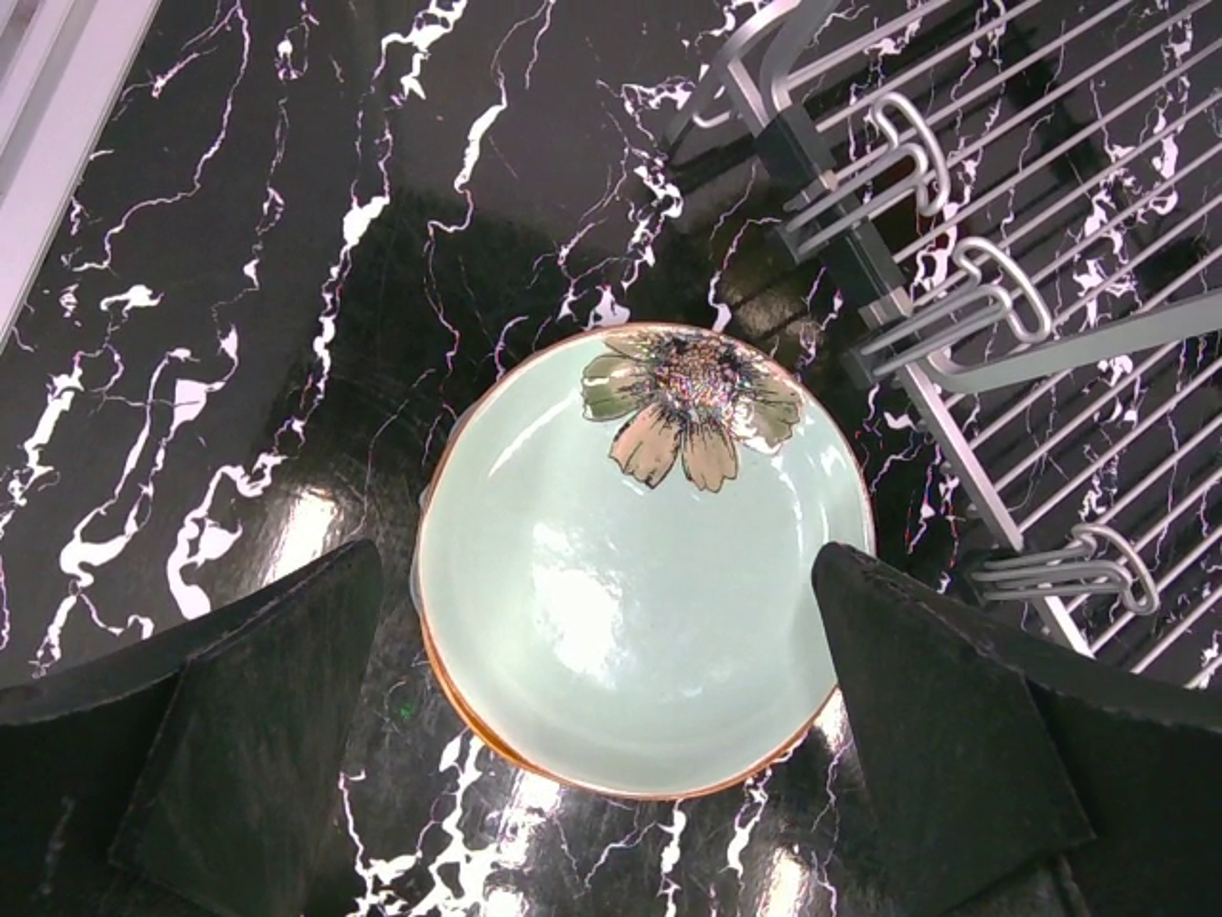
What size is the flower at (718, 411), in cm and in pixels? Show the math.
Physical size ≈ 9.8 cm
Edges: (584, 400), (799, 419)
Size in pixels = √((799 - 584)² + (419 - 400)²) = 216 px
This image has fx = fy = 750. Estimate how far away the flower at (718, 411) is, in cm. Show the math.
Depth = focal length · physical size / size in pixels = 750 · 9.8 / 216 = 34.0 cm
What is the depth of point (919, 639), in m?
0.103
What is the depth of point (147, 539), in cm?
31.0
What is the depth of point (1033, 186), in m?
0.422
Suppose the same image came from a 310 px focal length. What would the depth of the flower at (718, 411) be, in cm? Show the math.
Depth = focal length · physical size / size in pixels = 310 · 9.8 / 216 = 14.1 cm
